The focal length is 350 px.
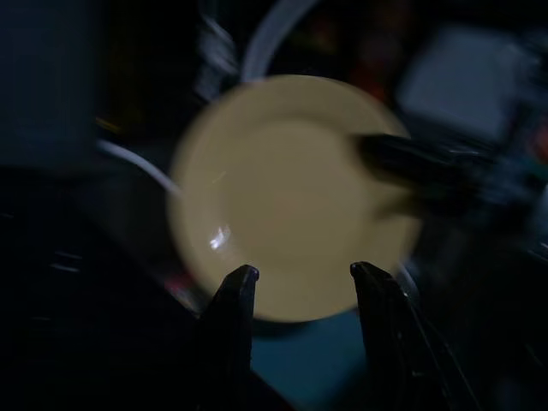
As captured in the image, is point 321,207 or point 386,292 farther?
point 321,207

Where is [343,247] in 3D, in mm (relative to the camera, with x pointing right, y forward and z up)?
(53, 272, -33)

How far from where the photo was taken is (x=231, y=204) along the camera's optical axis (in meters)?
0.281

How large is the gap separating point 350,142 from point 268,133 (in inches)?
2.55

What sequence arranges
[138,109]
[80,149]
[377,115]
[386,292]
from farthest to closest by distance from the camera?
[138,109], [80,149], [377,115], [386,292]

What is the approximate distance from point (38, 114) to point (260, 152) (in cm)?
18.5

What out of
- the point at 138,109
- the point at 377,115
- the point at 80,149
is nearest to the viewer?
the point at 377,115

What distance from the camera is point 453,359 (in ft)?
0.224

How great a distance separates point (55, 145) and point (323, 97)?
0.237 meters

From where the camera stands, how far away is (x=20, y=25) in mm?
243

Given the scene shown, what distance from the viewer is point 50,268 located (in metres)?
0.204

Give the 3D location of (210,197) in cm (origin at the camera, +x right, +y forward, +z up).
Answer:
(-5.3, 27.7, 0.6)

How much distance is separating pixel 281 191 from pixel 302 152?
0.114 feet

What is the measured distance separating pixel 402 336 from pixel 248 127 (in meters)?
0.224

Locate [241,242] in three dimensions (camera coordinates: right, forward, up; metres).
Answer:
(-0.028, 0.281, -0.031)

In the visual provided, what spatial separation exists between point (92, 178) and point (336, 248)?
0.253 meters

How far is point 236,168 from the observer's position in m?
0.278

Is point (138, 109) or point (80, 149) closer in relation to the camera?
point (80, 149)

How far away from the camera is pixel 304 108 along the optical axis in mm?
267

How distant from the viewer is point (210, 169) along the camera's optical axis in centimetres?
27.5

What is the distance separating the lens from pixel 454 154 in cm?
24.1

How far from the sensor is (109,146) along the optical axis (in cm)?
36.2
